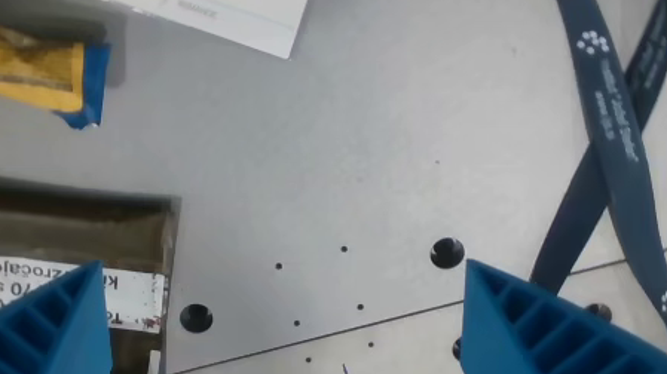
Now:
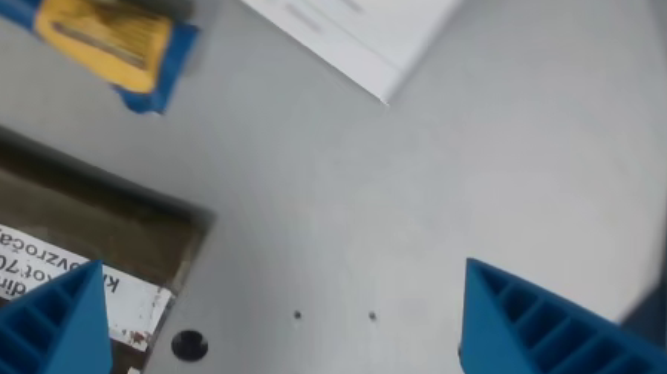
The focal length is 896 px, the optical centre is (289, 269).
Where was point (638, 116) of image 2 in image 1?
[516, 4]
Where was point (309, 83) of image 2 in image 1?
[221, 62]
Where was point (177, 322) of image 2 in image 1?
[179, 301]
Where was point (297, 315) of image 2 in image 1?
[279, 266]
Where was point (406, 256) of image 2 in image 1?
[355, 187]
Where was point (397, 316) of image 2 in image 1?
[366, 243]
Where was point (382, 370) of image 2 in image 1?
[369, 294]
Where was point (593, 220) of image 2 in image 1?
[510, 108]
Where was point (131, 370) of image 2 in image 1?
[152, 352]
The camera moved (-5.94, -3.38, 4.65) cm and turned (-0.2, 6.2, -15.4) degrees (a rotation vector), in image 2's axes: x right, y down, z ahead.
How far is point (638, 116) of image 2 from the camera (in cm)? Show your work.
In image 1: (516, 4)
Lens distortion: small
With the camera's turn undone = (516, 4) rotated by (0.2, -6.2, 15.4) degrees = (477, 63)
Parallax in x = 477 − 638 = -161 px
Pixels from centre = 477 − 289 = 188 px
Depth = (focal length × move right − pixels from centre × move ahead) ÷ parallax = (896 × (-5.94) − 188 × 4.65) ÷ (-161) = (-5322.24 − 874.2) ÷ (-161) = -6196.44 ÷ (-161) = 38.5 cm
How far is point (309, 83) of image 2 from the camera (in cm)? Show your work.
In image 1: (221, 62)
Lens distortion: small
With the camera's turn undone = (221, 62) rotated by (0.2, -6.2, 15.4) degrees = (182, 33)
Parallax in x = 182 − 309 = -127 px
Pixels from centre = 182 − 289 = -107 px
Depth = (focal length × move right − pixels from centre × move ahead) ÷ parallax = (896 × (-5.94) − (-107) × 4.65) ÷ (-127) = (-5322.24 − (-497.55)) ÷ (-127) = -4824.69 ÷ (-127) = 38.0 cm
